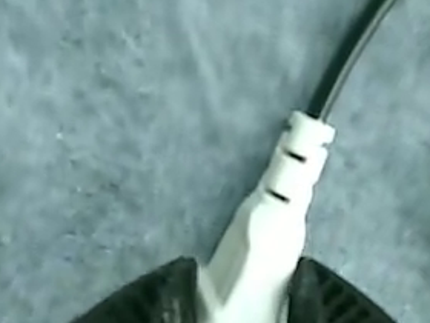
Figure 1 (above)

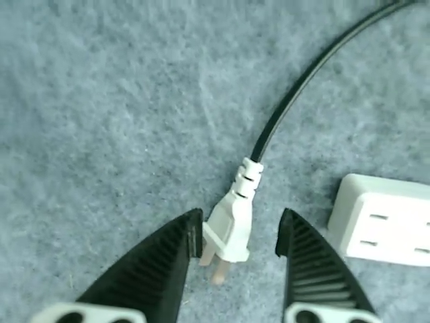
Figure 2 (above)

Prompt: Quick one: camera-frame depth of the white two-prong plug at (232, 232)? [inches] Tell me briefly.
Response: I'd estimate 4.8 inches.

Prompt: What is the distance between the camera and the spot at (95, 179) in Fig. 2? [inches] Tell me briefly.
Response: The depth is 5.1 inches.

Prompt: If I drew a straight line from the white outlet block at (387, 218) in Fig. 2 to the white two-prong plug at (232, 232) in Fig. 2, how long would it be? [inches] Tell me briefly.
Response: It's about 2.3 inches.

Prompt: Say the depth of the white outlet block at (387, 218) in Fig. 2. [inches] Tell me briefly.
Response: About 4.5 inches.

